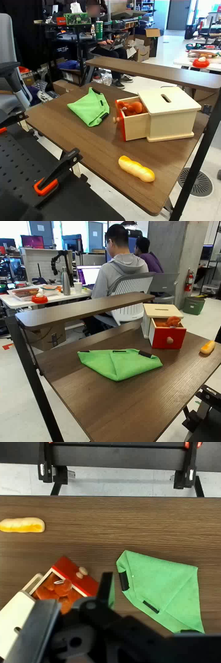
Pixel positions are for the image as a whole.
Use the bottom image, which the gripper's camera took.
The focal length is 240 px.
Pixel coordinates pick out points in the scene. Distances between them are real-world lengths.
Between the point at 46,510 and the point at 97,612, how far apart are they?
0.51 metres

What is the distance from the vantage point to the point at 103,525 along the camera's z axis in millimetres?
571

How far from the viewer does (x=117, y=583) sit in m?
0.61

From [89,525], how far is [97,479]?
0.79 m

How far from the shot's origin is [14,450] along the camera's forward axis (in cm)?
59.1

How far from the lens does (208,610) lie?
0.60m

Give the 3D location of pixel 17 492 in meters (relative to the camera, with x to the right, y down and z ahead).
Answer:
(-0.495, -0.324, 1.388)

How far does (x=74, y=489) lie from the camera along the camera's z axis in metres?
1.33

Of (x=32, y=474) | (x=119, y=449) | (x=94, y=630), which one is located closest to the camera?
(x=94, y=630)

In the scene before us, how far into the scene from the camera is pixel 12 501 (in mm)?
588

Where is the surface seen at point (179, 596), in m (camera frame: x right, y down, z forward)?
(0.171, 0.109, 0.588)

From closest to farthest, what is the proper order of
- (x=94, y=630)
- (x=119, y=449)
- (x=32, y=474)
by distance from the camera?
(x=94, y=630) < (x=119, y=449) < (x=32, y=474)

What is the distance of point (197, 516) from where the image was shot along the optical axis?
0.54 metres

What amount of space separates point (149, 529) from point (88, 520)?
0.469 feet

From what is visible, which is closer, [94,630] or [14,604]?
[94,630]

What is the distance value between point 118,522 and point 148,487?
0.79 m

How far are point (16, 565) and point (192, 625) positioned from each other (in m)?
0.47

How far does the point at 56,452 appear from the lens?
56.2 cm

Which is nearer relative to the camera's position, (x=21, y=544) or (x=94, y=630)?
(x=94, y=630)

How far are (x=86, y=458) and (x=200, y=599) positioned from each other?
43.4cm

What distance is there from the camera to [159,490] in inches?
50.24

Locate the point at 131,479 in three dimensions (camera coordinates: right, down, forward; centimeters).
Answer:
(11.0, -38.6, 127.9)
